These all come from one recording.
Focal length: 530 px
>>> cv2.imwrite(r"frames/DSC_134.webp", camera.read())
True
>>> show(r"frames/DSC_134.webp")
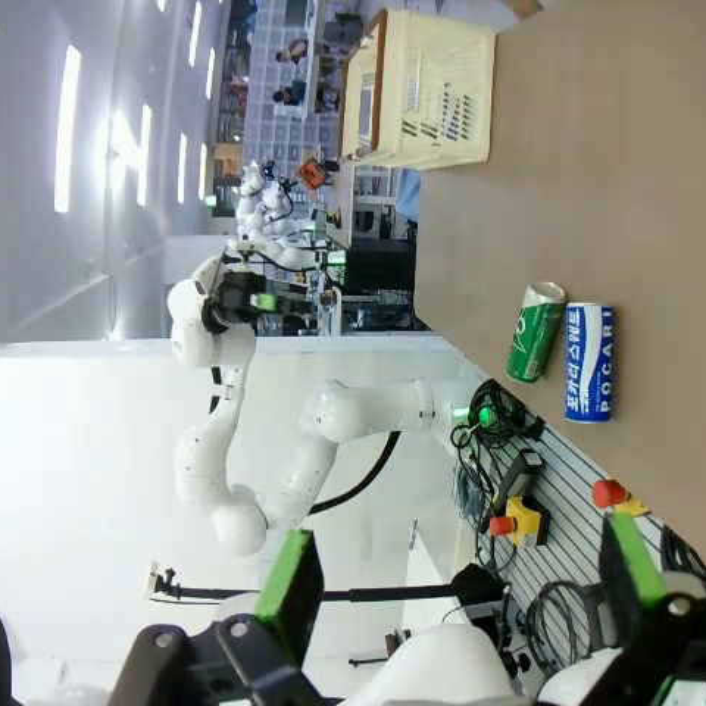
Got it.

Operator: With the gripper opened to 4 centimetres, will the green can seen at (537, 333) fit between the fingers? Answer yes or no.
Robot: no
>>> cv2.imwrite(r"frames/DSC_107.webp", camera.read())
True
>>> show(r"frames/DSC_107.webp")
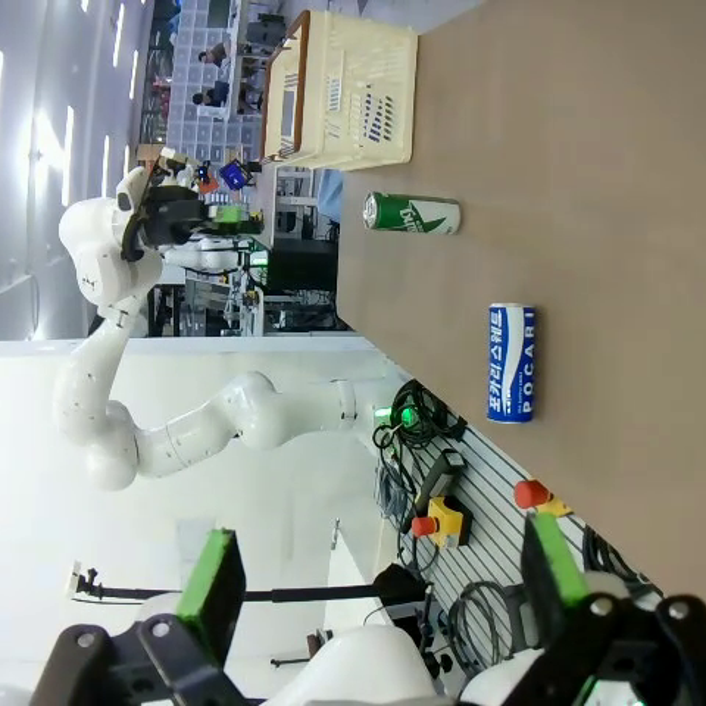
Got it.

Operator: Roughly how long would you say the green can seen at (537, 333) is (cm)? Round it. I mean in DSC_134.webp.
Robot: 14 centimetres
